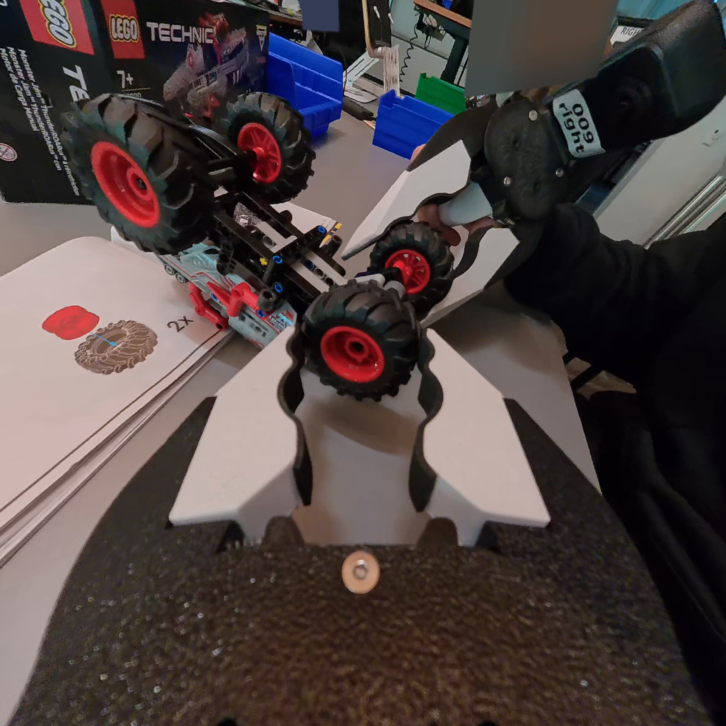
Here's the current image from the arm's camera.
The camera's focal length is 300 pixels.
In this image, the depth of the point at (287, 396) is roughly 0.10 m.
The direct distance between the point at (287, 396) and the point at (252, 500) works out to 0.04 m.
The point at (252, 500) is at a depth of 0.06 m.
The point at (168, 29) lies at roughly 0.24 m from the camera.
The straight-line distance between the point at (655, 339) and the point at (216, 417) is 0.44 m.
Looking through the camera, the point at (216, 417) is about 0.09 m away.
